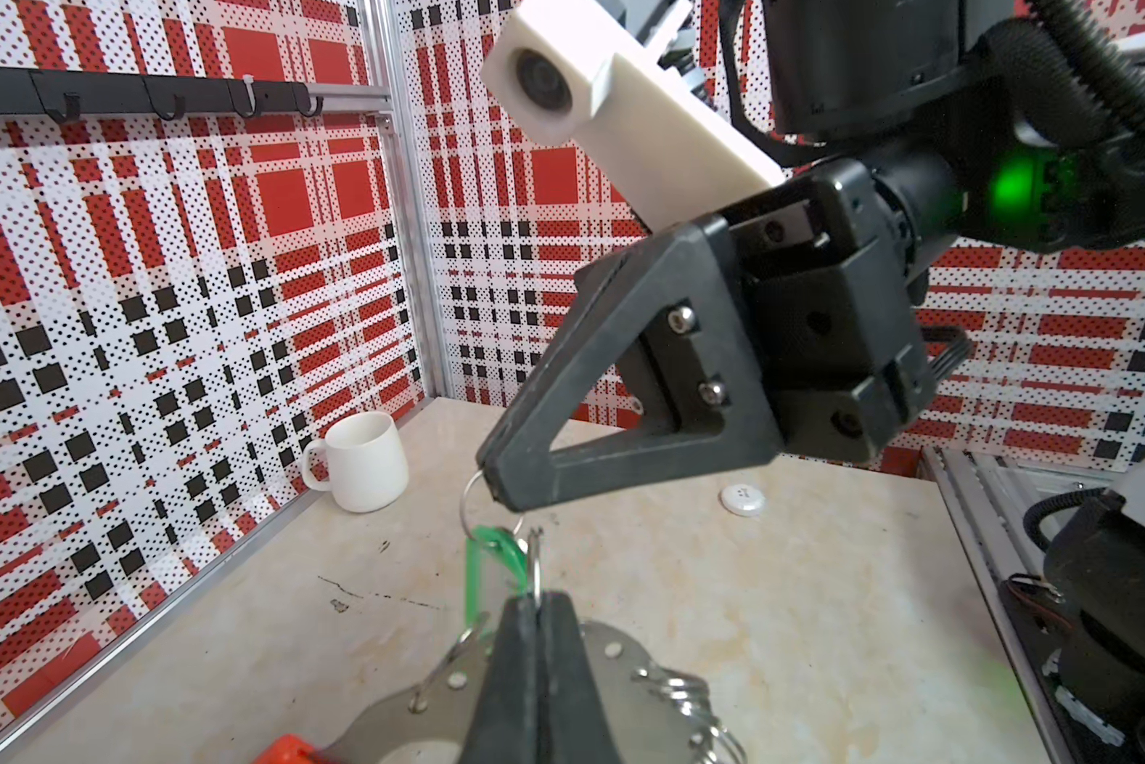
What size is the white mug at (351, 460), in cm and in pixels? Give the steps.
Physical size ≈ 11.2 cm
Opposite edges: (338, 421), (369, 511)
Apparent size = √((369 − 338)² + (511 − 421)²) = 95 px
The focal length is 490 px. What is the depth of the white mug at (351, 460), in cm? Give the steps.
Distance = focal length × physical size ÷ apparent size = 490 × 11.2 ÷ 95 = 57.8 cm
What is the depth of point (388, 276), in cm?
81.0
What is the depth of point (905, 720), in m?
0.355
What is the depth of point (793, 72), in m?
0.172
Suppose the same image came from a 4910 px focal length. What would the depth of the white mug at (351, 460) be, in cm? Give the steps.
Distance = focal length × physical size ÷ apparent size = 4910 × 11.2 ÷ 95 = 578.9 cm
